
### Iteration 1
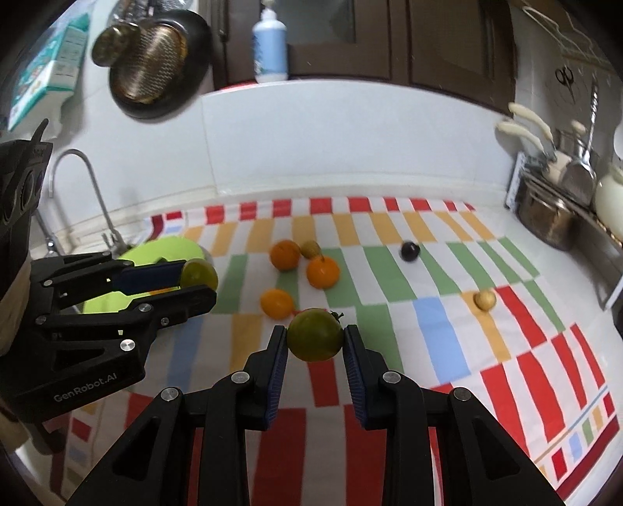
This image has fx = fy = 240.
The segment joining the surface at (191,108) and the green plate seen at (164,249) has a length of 26.0 centimetres.
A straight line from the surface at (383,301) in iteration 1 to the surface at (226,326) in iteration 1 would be 18.0 centimetres long.
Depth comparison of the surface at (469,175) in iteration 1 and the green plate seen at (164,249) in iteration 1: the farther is the surface at (469,175) in iteration 1.

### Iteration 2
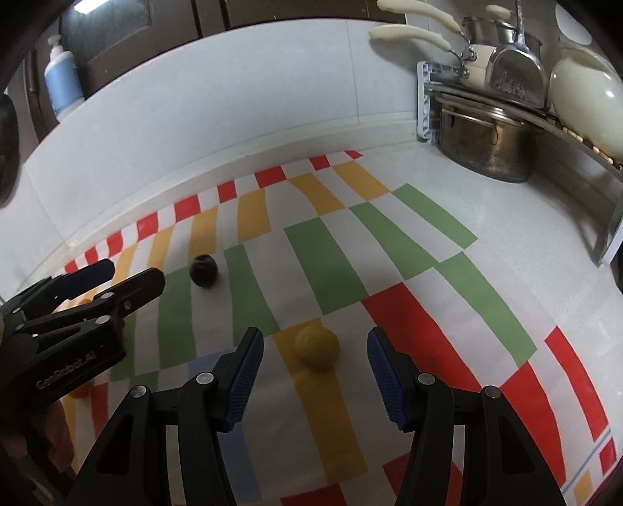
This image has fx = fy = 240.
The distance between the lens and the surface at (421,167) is 31.3 centimetres.

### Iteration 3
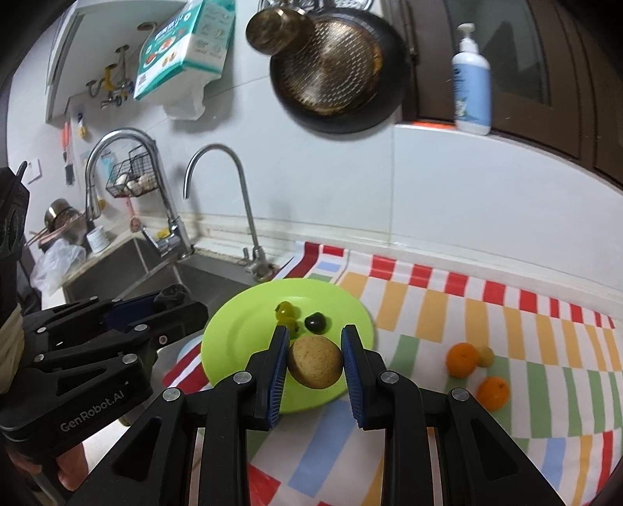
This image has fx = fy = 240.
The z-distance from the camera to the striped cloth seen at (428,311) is 32.0 centimetres.
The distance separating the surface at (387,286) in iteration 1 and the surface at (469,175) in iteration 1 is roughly 40.7 centimetres.
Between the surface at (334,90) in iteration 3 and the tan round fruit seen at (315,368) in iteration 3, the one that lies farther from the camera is the surface at (334,90) in iteration 3.

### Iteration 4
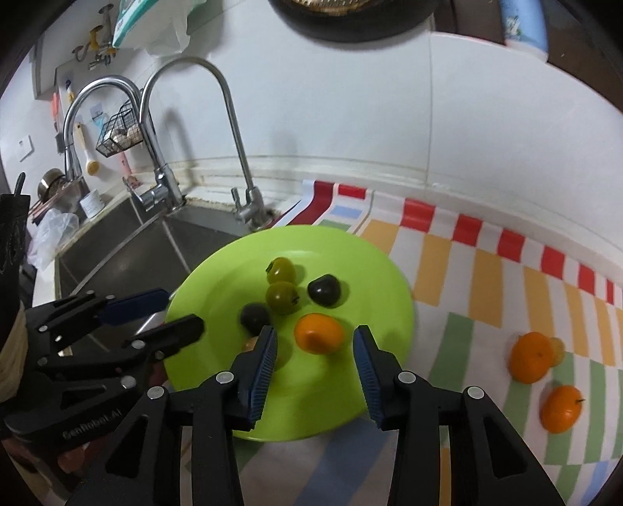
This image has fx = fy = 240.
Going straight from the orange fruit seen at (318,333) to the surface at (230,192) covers 37.5 centimetres.

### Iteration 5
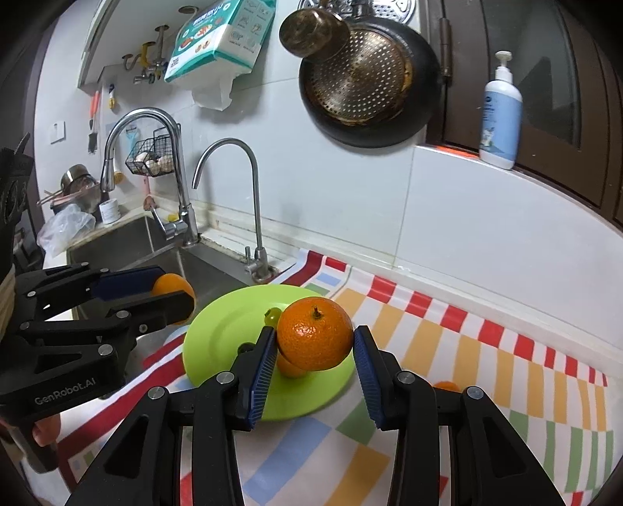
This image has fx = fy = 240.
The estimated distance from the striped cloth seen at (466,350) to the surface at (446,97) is 39.9 centimetres.
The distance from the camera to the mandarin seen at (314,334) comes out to 10.8 centimetres.
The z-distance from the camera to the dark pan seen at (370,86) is 24.3 centimetres.
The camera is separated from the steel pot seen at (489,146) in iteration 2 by 25.2 centimetres.
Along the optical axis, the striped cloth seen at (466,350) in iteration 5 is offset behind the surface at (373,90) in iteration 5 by 4.3 centimetres.
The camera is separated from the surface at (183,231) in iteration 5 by 54.1 centimetres.
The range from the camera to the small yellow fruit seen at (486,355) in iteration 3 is 21.9 centimetres.
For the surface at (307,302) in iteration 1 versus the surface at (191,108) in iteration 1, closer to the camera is the surface at (307,302) in iteration 1.
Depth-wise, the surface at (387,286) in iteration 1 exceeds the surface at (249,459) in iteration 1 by 14.8 centimetres.
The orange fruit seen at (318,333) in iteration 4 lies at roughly 15.8 centimetres from the camera.
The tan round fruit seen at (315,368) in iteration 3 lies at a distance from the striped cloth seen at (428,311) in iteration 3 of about 27.5 centimetres.
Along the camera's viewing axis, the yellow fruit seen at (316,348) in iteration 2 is 13.2 centimetres out.
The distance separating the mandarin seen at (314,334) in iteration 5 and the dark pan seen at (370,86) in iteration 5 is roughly 31.0 centimetres.
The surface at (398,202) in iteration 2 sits 24.9 centimetres from the camera.
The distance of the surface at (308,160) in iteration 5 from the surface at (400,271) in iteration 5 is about 25.1 centimetres.
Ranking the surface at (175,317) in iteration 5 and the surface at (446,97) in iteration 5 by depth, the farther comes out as the surface at (446,97) in iteration 5.
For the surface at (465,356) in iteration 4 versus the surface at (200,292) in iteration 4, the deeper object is the surface at (200,292) in iteration 4.
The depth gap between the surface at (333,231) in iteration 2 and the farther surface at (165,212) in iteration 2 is 7.6 centimetres.
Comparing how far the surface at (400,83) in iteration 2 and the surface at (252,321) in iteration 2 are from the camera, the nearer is the surface at (252,321) in iteration 2.
